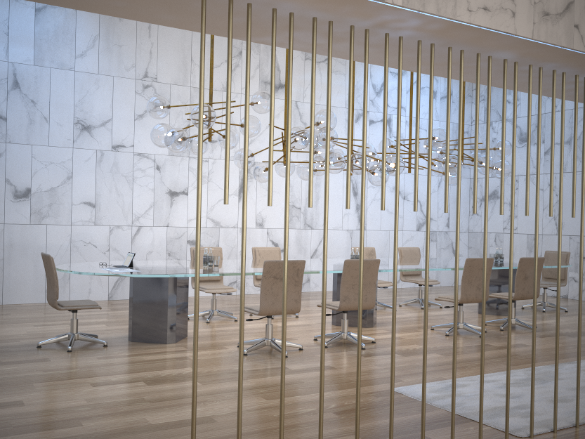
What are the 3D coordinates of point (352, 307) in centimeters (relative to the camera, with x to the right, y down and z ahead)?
(67, 98, 695)

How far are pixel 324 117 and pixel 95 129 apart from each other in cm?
454

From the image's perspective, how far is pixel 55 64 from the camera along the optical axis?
989 centimetres

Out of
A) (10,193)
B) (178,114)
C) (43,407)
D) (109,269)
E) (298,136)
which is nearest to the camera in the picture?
(43,407)

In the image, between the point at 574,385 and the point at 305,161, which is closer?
the point at 574,385

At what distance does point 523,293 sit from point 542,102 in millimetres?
6129

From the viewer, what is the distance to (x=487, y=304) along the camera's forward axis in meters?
9.86

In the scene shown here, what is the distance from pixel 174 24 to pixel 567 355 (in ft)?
18.4

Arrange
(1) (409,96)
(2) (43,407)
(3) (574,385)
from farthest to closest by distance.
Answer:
(1) (409,96) → (3) (574,385) → (2) (43,407)

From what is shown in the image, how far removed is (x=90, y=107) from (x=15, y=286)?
310cm

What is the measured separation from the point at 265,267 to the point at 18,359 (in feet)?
8.31

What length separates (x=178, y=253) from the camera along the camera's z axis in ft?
36.0

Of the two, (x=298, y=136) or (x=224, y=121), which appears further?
(x=224, y=121)

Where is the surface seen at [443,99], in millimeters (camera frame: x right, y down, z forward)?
(3423, -2724, 14217)

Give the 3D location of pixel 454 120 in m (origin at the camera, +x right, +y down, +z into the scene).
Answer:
(3.72, -2.27, 14.40)

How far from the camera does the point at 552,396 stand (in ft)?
16.8

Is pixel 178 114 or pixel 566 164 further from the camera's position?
pixel 566 164

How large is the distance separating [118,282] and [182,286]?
373 cm

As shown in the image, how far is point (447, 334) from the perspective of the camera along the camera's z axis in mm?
7877

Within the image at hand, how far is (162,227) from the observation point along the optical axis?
10.8m

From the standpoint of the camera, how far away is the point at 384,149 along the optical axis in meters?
3.47

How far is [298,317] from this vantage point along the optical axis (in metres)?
9.03

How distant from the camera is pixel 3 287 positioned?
31.3ft
